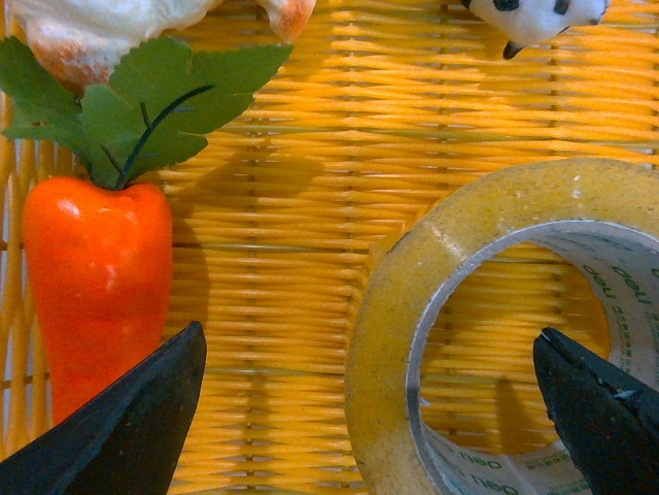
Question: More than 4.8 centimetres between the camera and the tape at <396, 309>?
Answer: Yes

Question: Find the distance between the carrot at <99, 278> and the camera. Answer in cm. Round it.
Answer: 11 centimetres

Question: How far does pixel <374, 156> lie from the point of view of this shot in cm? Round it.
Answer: 15 centimetres

